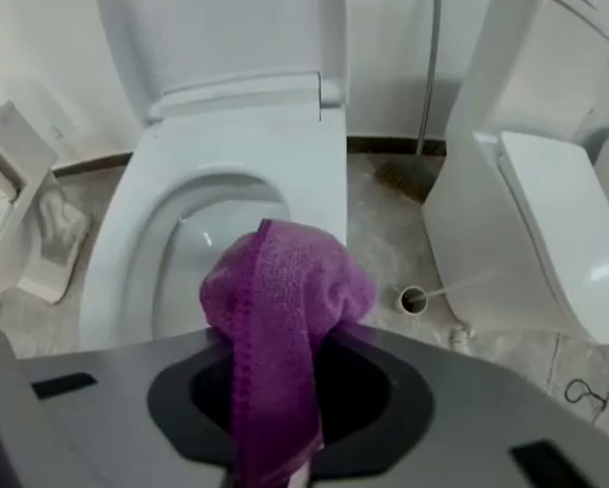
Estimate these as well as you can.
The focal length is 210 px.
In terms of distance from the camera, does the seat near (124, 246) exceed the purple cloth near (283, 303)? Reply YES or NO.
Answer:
YES
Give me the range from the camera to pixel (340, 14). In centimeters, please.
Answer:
21.3 centimeters
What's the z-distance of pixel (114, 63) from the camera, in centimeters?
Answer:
20.9 centimeters
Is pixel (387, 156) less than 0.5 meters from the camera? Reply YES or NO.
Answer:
NO
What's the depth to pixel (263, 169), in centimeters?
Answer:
28.9 centimeters
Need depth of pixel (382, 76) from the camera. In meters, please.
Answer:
0.580 meters
